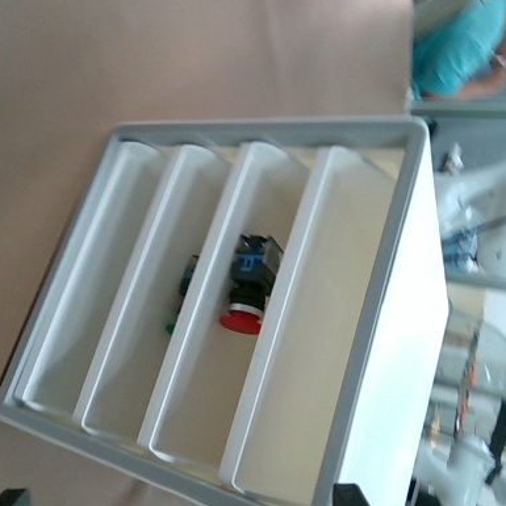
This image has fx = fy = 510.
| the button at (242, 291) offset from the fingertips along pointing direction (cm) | 26 |
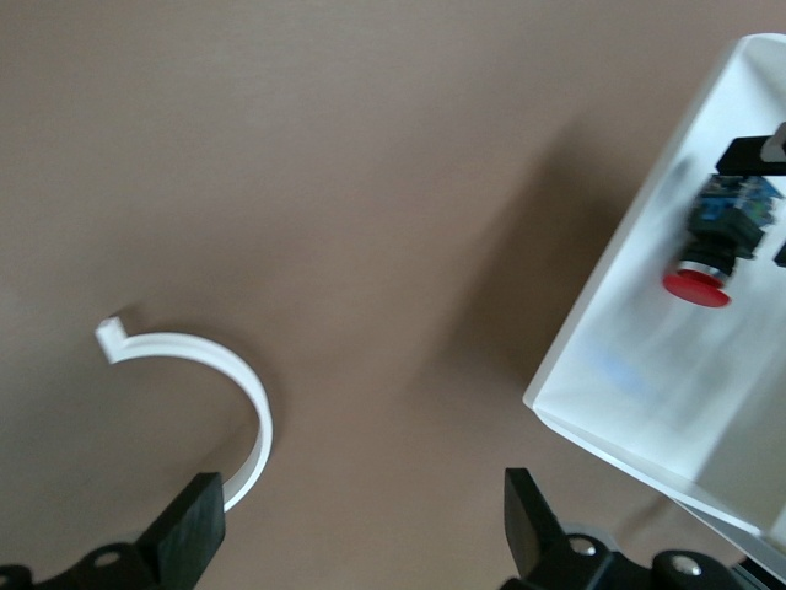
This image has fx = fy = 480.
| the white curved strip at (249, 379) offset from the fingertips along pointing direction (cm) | 20 |
